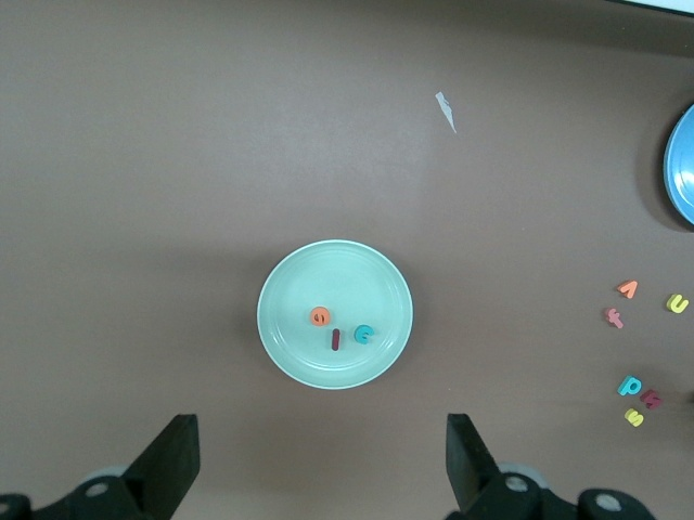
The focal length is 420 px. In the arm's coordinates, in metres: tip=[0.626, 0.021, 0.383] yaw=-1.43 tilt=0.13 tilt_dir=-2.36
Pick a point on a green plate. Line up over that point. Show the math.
Green plate: pixel (325, 271)
Going straight down, the gripper lands at: (318, 256)
Offset right in the image ≈ 0.009 m
Offset up in the image ≈ -0.020 m
Image right, in the arm's axes = (cos(yaw), sin(yaw)) = (cos(-1.43), sin(-1.43)) = (0.140, -0.990)
Image up, in the arm's axes = (-sin(yaw), cos(yaw)) = (0.990, 0.140)
Move = offset right * image right + offset up * image up = 0.009 * (0.140, -0.990) + (-0.020) * (0.990, 0.140) = (-0.019, -0.012) m
Target = tip + move = (0.626, 0.021) + (-0.019, -0.012) = (0.607, 0.009) m
Distance to move = sqrt((-0.019)^2 + (-0.012)^2) = 0.022 m
Lined up to begin with (within 0.02 m)? 0.022 >= 0.02, so no
